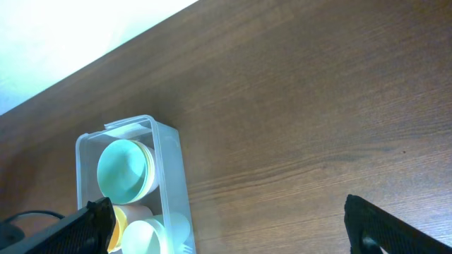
What vertical correction in the tool frame aligns the tool tip with the cup at (129, 214)? Answer in cm. Reply in plain English. -> Aligning the fingers with the cup at (129, 214), as seen in the wrist camera, takes a vertical move of 23.1 cm down.
What forward advance puts the fingertips level with the teal bowl at (121, 165)? Answer in cm. Reply in plain English. -> Along the gripper's pointing direction, the teal bowl at (121, 165) lies ahead of the fingertips by 32.4 cm.
side-to-side offset of the cup at (129, 214) from fingertips
Answer in cm. Reply in plain English. -> The off-center distance of the cup at (129, 214) from the gripper centerline is 16.5 cm left.
How far does the TCP still need to travel forward to reach the level of the cup at (129, 214)? Answer in cm. Reply in plain English. -> In the pointing direction, the distance still to close between the jaws and the cup at (129, 214) is 22.2 cm.
